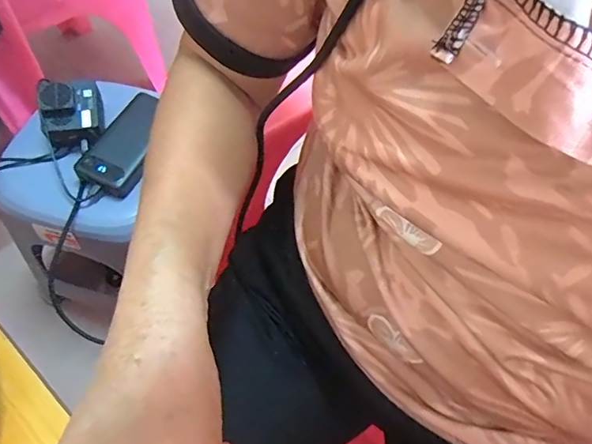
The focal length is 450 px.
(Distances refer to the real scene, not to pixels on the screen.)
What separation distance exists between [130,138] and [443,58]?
519mm

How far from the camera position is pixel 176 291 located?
0.640ft

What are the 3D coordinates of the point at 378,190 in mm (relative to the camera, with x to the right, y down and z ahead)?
(41, -16, 230)

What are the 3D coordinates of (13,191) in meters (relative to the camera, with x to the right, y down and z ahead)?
(-0.373, -0.040, 0.585)

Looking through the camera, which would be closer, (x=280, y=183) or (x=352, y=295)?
(x=352, y=295)

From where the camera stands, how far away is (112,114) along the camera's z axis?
25.66 inches

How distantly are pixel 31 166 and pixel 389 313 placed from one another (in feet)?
1.762

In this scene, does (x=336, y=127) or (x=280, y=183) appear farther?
(x=280, y=183)

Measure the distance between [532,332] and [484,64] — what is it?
141 mm

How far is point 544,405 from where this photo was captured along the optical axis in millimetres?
238

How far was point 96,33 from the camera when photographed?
1.222m

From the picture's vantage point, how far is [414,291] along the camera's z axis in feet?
0.846

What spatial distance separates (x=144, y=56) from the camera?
1070 mm

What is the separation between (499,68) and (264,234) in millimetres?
313

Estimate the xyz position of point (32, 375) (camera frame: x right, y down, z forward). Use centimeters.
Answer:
(-16.4, 9.5, 27.5)

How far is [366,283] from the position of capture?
276 millimetres

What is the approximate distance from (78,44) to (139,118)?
75.7cm

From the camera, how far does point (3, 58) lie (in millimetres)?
753

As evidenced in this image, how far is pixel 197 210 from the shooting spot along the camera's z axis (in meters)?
0.245

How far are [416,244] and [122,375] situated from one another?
159 millimetres

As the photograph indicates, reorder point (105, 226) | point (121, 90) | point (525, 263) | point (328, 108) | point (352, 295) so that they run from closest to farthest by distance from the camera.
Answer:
1. point (525, 263)
2. point (328, 108)
3. point (352, 295)
4. point (105, 226)
5. point (121, 90)

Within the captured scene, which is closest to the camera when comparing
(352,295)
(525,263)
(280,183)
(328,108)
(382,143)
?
(525,263)

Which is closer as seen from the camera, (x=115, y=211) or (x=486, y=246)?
(x=486, y=246)
